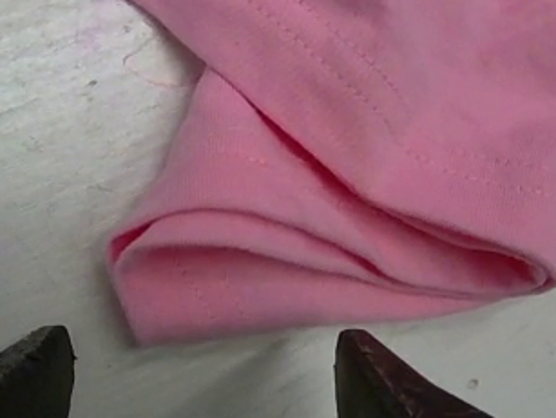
Operator: Now determine: the spot at pixel (26, 118) or the spot at pixel (555, 82), which is farther from the camera?
[A] the spot at pixel (26, 118)
[B] the spot at pixel (555, 82)
Robot: B
Operator: Give me the depth of the spot at pixel (75, 95).
[A] 29.1 centimetres
[B] 14.8 centimetres
[C] 57.4 centimetres
Robot: B
Operator: Estimate the real-world distance between the spot at pixel (26, 118) and the spot at pixel (555, 82).
[A] 11.9 centimetres
[B] 25.4 centimetres
Robot: A
